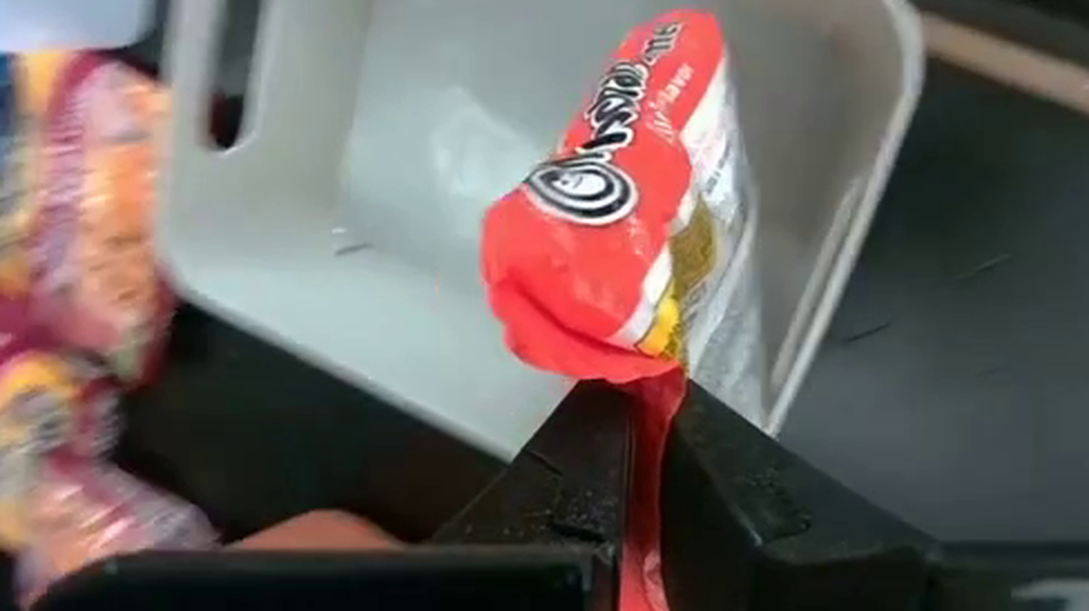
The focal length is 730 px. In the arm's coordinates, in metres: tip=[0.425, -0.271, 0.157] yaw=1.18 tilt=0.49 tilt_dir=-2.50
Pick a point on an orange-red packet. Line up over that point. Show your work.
Orange-red packet: pixel (632, 215)
Where the gripper would land: (788, 293)
Offset right in the image ≈ 0.004 m
Offset up in the image ≈ 0.028 m
Image right, in the arm's axes = (cos(yaw), sin(yaw)) = (cos(1.18), sin(1.18)) = (0.381, 0.925)
Image up, in the arm's axes = (-sin(yaw), cos(yaw)) = (-0.925, 0.381)
Move = offset right × image right + offset up × image up = 0.004 × (0.381, 0.925) + 0.028 × (-0.925, 0.381) = (-0.024, 0.014) m
Goal = tip + move = (0.425, -0.271) + (-0.024, 0.014) = (0.401, -0.257) m
Distance to move = √((-0.024)² + 0.014²) = 0.028 m
Lined up already (within 0.02 m)? 0.028 ≥ 0.02, so no
